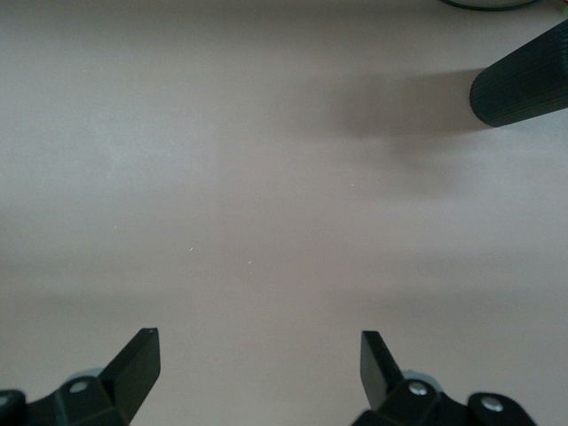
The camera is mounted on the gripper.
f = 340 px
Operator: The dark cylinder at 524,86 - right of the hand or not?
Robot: Yes
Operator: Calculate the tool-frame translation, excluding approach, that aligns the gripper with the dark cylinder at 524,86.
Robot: 303 mm right, then 185 mm up
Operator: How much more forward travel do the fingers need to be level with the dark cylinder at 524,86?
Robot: 271 mm
